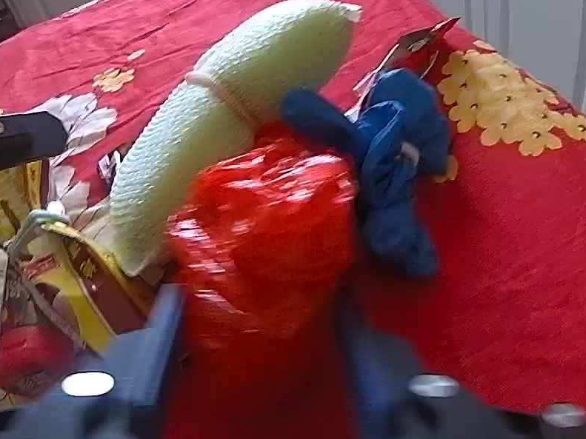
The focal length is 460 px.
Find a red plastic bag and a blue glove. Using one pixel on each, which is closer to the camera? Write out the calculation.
Red plastic bag: at (261, 239), depth ≈ 10.7 cm
Blue glove: at (397, 139), depth ≈ 16.1 cm
Compare the depths: 10.7 < 16.1
Answer: red plastic bag
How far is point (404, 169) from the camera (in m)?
0.167
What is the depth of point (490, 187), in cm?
17.0
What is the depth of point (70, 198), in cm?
23.9
